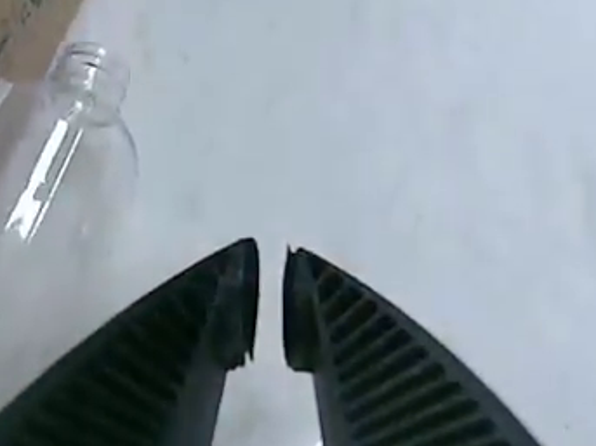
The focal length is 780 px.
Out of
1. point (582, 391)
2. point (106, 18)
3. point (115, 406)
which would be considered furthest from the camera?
point (106, 18)

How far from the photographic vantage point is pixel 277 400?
172mm

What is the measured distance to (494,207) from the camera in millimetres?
196

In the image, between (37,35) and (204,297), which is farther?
(37,35)

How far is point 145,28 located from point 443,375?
15.9 cm

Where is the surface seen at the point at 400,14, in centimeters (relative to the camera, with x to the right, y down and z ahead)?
(3.1, -6.3, 23.2)

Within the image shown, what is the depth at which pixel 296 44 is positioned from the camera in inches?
8.83

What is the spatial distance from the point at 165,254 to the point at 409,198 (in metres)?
0.062

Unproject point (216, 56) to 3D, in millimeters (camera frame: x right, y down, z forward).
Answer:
(-23, -48, 222)

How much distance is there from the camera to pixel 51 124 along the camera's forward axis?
0.208 metres

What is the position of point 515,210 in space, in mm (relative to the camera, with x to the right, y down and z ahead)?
(55, -3, 196)

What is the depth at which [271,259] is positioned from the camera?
0.189 meters

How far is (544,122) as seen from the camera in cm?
21.2

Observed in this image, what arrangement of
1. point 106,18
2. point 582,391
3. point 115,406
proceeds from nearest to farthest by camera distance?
point 115,406, point 582,391, point 106,18

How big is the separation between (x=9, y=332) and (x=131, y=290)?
0.028 metres

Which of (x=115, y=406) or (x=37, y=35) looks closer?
(x=115, y=406)

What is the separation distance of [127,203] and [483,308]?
90 millimetres

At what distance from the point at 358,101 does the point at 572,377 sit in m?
0.090

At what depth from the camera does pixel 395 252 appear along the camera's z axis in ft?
0.618

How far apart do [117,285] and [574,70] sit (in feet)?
0.459

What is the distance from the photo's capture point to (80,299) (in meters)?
0.184

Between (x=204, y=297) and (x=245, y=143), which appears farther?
(x=245, y=143)

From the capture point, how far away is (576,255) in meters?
0.189
